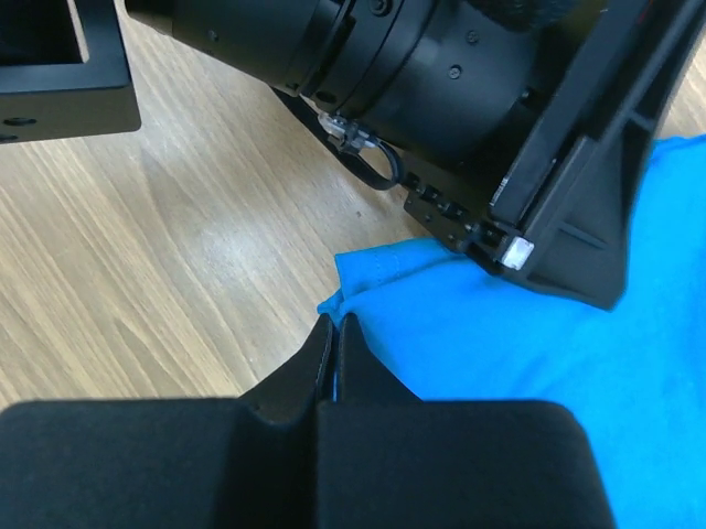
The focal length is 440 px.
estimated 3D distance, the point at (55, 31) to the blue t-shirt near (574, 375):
247 mm
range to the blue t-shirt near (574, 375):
226 mm
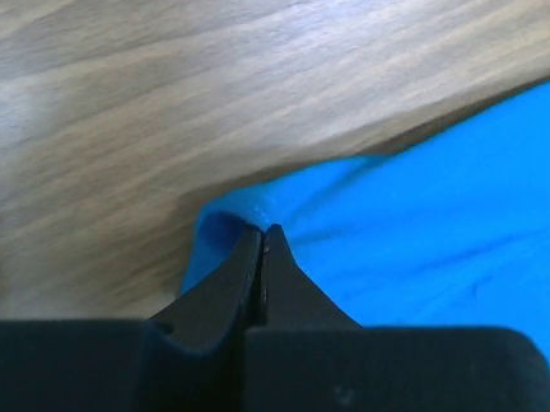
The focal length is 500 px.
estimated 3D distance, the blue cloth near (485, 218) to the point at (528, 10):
85 mm
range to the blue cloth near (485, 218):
194 mm
